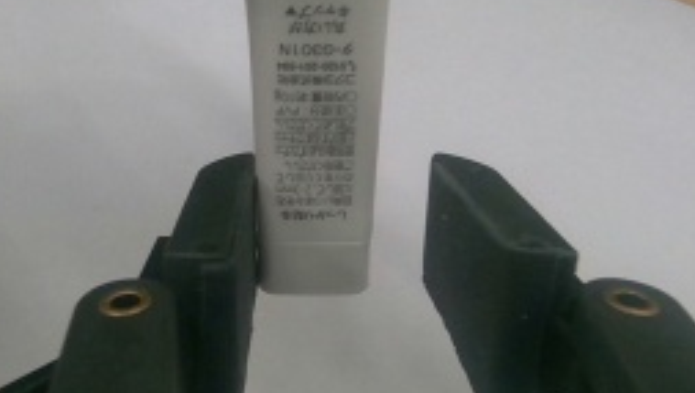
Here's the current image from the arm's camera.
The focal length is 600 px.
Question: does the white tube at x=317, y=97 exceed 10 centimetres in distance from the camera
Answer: no

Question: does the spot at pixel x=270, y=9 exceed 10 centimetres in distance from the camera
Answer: no

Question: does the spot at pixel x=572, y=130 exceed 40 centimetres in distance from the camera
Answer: no

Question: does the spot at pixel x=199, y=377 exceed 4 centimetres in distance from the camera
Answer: yes

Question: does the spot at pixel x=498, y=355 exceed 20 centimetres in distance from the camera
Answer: no

